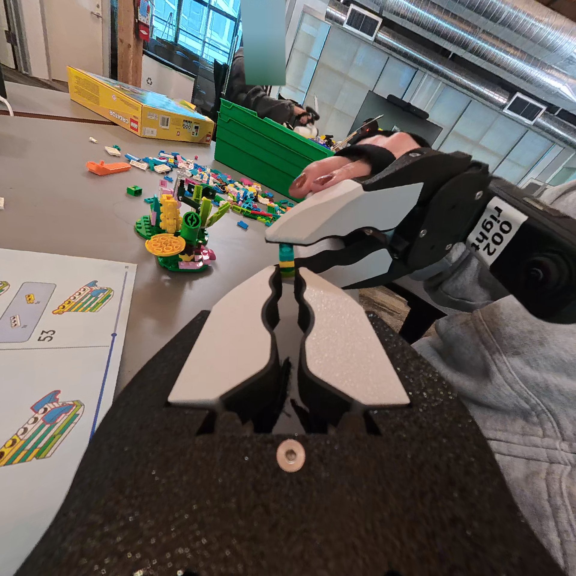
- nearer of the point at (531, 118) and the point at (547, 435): The point at (547, 435)
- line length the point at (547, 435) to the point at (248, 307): 203 mm
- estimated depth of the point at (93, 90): 512 mm
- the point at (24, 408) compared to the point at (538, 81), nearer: The point at (24, 408)
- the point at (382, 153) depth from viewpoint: 146 mm
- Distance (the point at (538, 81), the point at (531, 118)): 1519 mm
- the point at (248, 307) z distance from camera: 96 mm
